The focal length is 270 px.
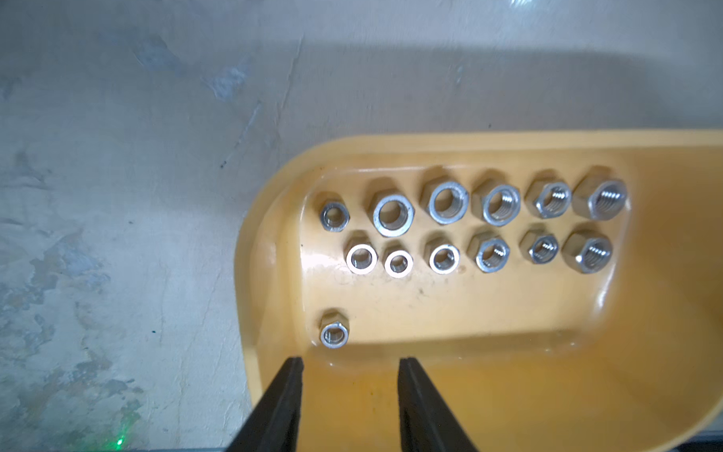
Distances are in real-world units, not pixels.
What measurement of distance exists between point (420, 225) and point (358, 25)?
0.107 meters

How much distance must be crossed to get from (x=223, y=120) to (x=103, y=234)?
9.5cm

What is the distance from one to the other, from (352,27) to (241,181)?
9.5cm

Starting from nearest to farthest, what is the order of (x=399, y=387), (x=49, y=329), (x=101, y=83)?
(x=399, y=387) < (x=101, y=83) < (x=49, y=329)

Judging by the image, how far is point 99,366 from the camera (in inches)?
6.77

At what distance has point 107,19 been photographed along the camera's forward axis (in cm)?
12.1

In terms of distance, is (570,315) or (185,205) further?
(570,315)

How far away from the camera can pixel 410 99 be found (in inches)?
5.70

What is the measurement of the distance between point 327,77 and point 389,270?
109 mm

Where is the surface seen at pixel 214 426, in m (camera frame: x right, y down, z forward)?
(-0.108, 0.137, 0.195)

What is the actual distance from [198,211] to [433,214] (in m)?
0.136

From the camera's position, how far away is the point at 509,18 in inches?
5.46

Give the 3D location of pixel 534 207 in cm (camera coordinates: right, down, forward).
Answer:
(10.5, -1.1, 16.6)

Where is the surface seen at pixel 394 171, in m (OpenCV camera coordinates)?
(0.019, -0.030, 0.155)

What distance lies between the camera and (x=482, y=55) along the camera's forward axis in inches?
5.60

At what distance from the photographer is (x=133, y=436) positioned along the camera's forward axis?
19.0 cm

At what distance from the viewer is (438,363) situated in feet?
0.650

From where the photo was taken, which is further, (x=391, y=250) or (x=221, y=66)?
(x=391, y=250)

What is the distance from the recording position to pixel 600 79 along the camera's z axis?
0.501 feet

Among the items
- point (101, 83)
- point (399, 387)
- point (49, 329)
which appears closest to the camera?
point (399, 387)

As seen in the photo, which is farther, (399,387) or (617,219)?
(617,219)

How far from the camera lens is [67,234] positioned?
147mm

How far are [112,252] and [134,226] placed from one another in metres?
0.021
